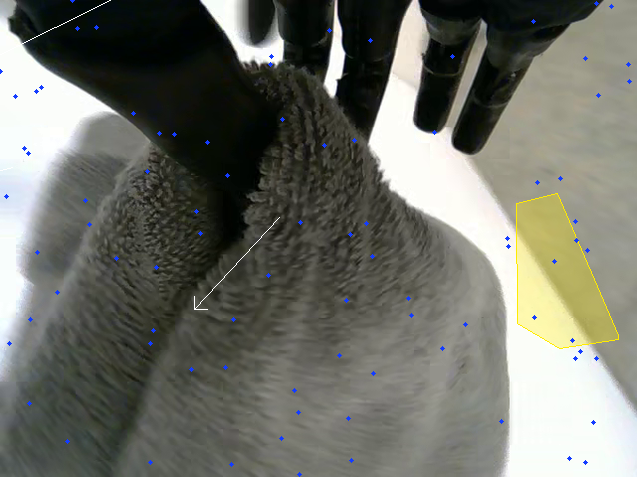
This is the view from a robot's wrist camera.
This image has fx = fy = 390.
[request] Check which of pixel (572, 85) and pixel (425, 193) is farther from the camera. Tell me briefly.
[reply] Pixel (572, 85) lies farther out.
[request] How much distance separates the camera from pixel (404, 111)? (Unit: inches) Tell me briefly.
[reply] About 27.2 inches.
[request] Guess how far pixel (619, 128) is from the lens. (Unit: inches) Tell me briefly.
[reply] It's about 23.7 inches away.
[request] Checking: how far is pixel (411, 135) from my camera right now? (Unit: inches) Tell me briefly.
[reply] I'd estimate 24.8 inches.
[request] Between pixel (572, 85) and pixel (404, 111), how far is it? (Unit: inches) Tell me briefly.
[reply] Roughly 11.4 inches.
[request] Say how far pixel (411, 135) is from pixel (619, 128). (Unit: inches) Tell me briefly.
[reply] approx 12.6 inches
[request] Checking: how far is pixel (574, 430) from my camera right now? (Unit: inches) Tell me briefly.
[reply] Somewhere near 16.1 inches.
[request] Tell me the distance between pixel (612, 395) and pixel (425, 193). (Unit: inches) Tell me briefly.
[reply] It comes to 14.4 inches.
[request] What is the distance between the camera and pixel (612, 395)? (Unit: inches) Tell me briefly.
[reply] The depth is 20.3 inches.
